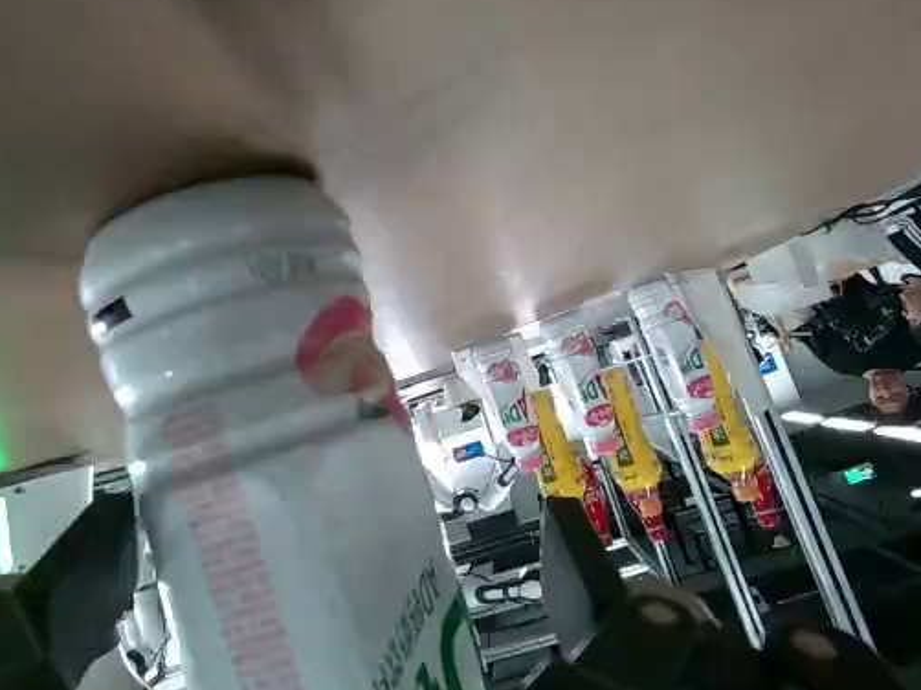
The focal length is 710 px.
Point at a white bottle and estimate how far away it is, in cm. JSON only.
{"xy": [307, 573], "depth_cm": 13.2}
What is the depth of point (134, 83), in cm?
10.6
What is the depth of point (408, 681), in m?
0.13
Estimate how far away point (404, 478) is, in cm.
14.9
